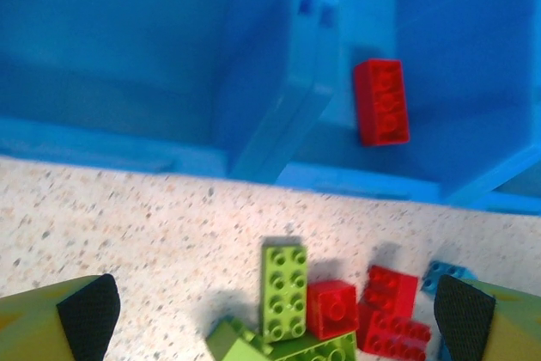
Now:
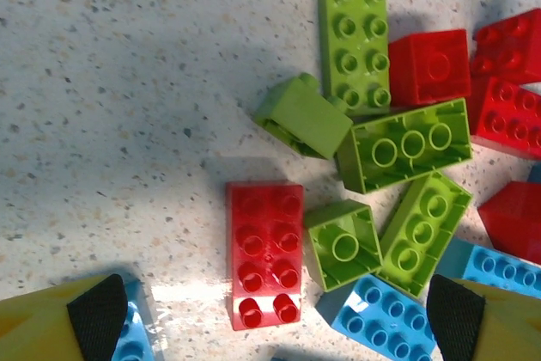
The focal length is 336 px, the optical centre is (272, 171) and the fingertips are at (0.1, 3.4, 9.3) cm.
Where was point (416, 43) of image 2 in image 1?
[322, 296]
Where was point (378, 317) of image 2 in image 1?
out of view
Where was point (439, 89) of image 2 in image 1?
[337, 326]
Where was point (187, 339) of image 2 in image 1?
out of view
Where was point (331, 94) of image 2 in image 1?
[263, 329]
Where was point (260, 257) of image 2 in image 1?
out of view
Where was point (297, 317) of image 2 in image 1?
out of view
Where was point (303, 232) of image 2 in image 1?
out of view
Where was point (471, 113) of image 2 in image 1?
[360, 337]
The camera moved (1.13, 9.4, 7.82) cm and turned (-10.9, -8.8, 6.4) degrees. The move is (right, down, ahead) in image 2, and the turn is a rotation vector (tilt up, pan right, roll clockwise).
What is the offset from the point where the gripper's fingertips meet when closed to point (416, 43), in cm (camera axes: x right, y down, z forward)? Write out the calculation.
Match in image 1: (322, 296)
Lens distortion: small
Corrected for the turn = (322, 296) rotated by (10.9, 8.8, -6.4) degrees = (383, 222)
Parallax in y = 222 - 43 = 179 px
Pixels from centre = 222 - 171 = 51 px
Depth = (focal length · move down - pixels from centre · move ahead) / parallax = (336 · 9.4 - 51 · 7.82) / 179 = (3158.4 - 398.82) / 179 = 2759.58 / 179 = 15.4 cm
Right of the camera = (x - centre x) · depth / focal length = (416 - 272) · 15.4 / 336 = 6.6 cm
Down from the camera = (y - centre y) · depth / focal length = (43 - 171) · 15.4 / 336 = -5.9 cm
Offset = (right, down, depth) - fingertips = (6.6, -5.9, 15.4) - (0.1, 3.4, 9.3) = (6.5, -9.3, 6.1) cm
Between the fingers? no
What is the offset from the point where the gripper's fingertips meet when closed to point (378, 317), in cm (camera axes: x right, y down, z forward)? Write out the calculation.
Match in image 1: out of view, so can't triangulate
Depth ≈ 16.6 cm
Right of the camera = (x - centre x) · depth / focal length = (378 - 272) · 16.6 / 336 = 5.2 cm
Down from the camera = (y - centre y) · depth / focal length = (317 - 171) · 16.6 / 336 = 7.2 cm
Offset = (right, down, depth) - fingertips = (5.2, 7.2, 16.6) - (0.1, 3.4, 9.3) = (5.1, 3.8, 7.3) cm
Between the fingers? no
